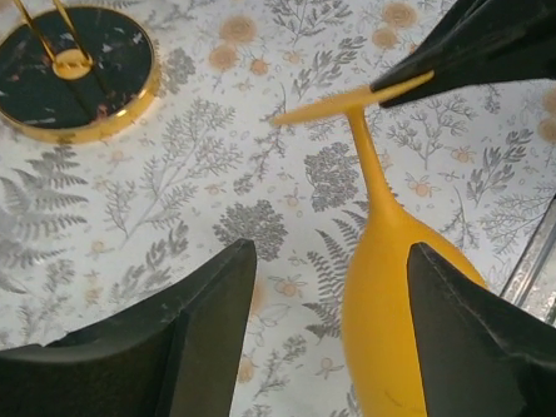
Question for the scene: gripper goes 20 centimetres ahead in its facing direction — is the patterned cloth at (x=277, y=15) still beyond it? Yes or no? yes
sideways offset the patterned cloth vs gripper
Answer in centimetres. I need to move sideways to line up with the patterned cloth, and the move is 6.1 centimetres to the left.
